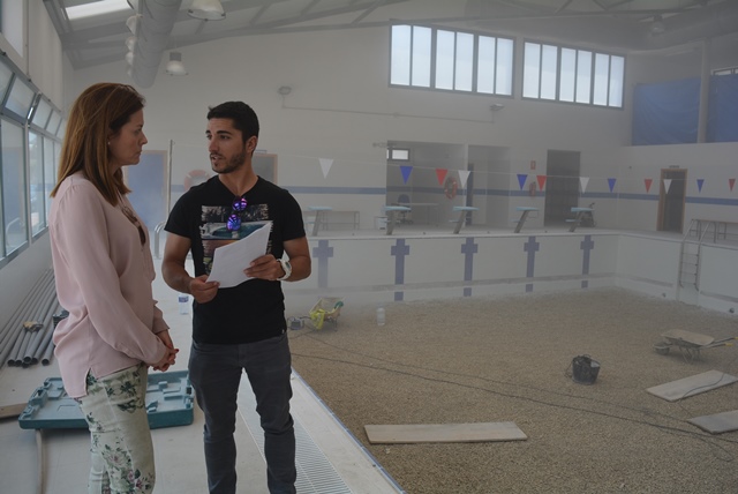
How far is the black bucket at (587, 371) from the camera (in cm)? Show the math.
Opposite edges: (586, 354), (586, 384)
Real span: about 26.0 cm
Apparent span = 384 - 354 = 30 px
Focal length: about 580 px
Depth = focal length * real span / apparent span = 580 * 26.0 / 30 = 502.7 cm
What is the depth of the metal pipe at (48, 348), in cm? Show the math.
Opposite edges: (53, 328), (40, 362)
Real span: about 21.9 cm
Apparent span = sqrt((53 - 40)^2 + (362 - 328)^2) = 36 px
Depth = focal length * real span / apparent span = 580 * 21.9 / 36 = 352.8 cm
